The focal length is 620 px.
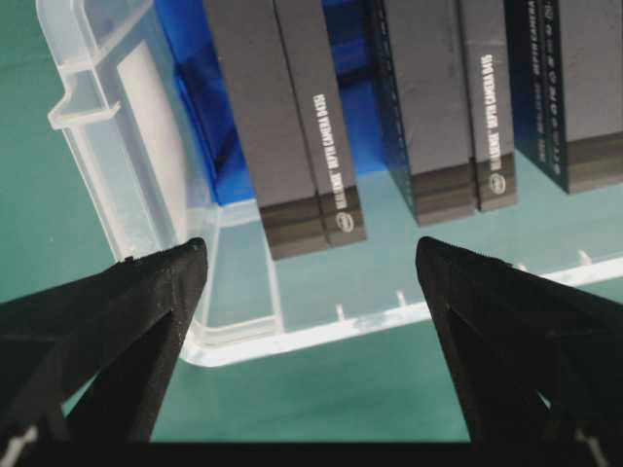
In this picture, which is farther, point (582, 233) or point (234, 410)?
point (234, 410)

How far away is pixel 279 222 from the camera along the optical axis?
0.321m

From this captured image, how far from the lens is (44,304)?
0.109m

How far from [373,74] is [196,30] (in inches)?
4.14

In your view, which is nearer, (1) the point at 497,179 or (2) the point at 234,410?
(1) the point at 497,179

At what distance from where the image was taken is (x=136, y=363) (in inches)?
5.29

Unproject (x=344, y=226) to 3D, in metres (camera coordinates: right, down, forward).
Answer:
(0.022, -0.002, 0.325)

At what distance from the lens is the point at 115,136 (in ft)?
0.809

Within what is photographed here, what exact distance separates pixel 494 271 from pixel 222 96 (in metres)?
0.278

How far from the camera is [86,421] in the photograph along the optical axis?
0.409 feet

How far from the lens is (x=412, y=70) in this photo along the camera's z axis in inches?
11.55

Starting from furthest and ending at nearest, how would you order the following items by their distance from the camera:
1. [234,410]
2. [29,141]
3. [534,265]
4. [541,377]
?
[234,410], [29,141], [534,265], [541,377]

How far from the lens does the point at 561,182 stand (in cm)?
33.3

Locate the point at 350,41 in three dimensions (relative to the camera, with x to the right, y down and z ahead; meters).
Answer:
(0.030, -0.113, 0.373)

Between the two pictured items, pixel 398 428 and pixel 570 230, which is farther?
pixel 398 428

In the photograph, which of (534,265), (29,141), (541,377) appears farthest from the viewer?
(29,141)

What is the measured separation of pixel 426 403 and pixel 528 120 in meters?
0.269

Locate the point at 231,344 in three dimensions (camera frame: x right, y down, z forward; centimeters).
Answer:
(-3.3, 5.4, 29.2)

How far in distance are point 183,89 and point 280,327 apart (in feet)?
0.481

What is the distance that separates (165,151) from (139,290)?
0.635 ft

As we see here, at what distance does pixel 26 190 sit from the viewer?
0.409 meters

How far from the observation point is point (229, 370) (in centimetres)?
49.1
